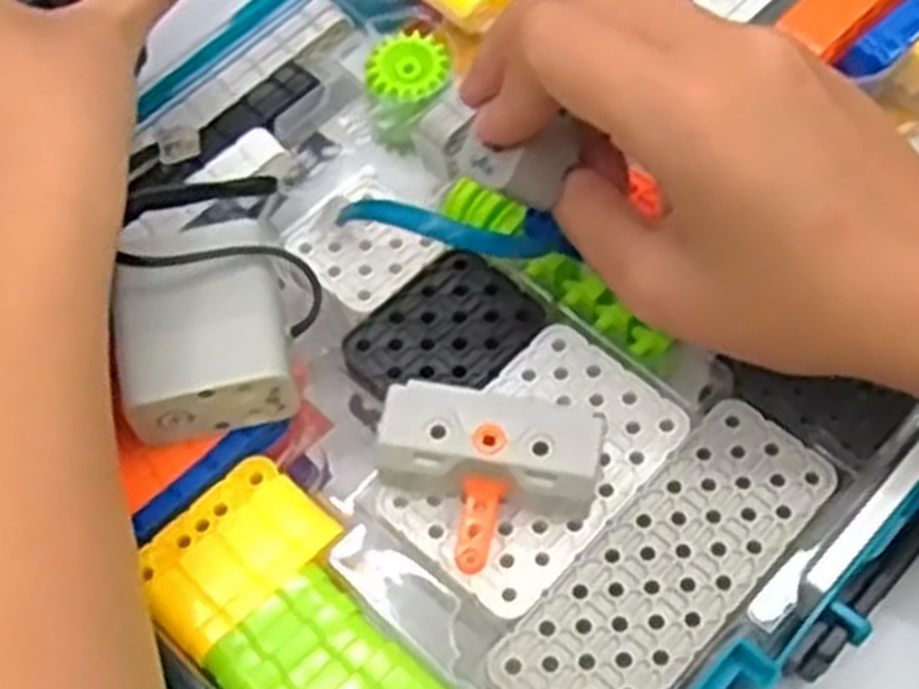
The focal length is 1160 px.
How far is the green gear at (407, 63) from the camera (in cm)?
37.2
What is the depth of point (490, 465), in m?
0.277
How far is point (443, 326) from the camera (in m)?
0.324
